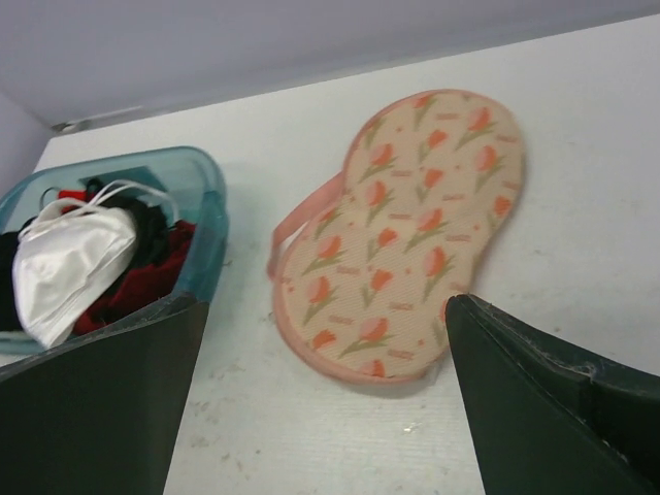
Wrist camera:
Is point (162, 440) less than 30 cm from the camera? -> Yes
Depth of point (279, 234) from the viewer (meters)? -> Approximately 0.507 m
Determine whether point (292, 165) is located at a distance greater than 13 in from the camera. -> Yes
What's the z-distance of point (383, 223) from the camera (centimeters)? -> Approximately 44.4 cm
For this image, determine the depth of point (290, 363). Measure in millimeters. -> Approximately 436 mm
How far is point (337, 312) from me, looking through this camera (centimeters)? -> Approximately 41.0 cm
